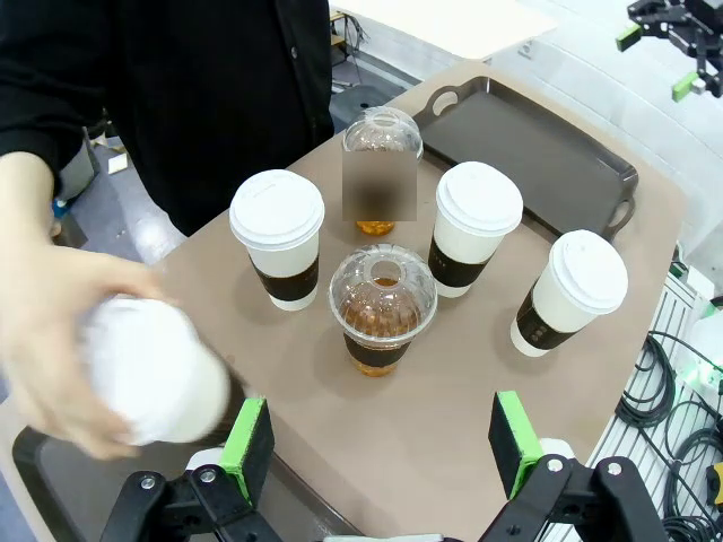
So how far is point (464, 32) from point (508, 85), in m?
0.278 metres.

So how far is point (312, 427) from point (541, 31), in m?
1.242 metres.

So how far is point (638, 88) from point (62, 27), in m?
1.579 metres.

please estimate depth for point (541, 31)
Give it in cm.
100.7 centimetres.

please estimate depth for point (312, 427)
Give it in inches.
16.8 inches.

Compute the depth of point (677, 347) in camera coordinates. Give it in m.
0.621 metres.

